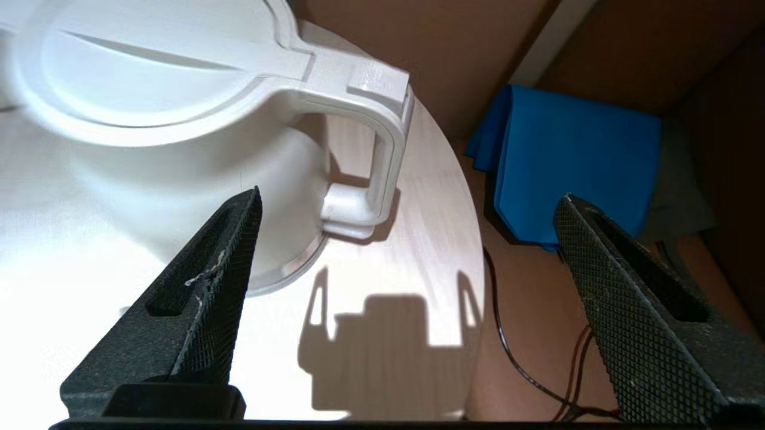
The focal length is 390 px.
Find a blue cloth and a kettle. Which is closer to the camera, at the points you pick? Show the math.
Blue cloth: pixel (574, 155), depth ≈ 61.6 cm
Kettle: pixel (155, 90), depth ≈ 14.2 cm
Comparison: 14.2 < 61.6
Answer: kettle
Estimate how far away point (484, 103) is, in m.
0.73
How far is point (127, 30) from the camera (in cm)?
15.2
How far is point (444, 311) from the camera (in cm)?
28.9
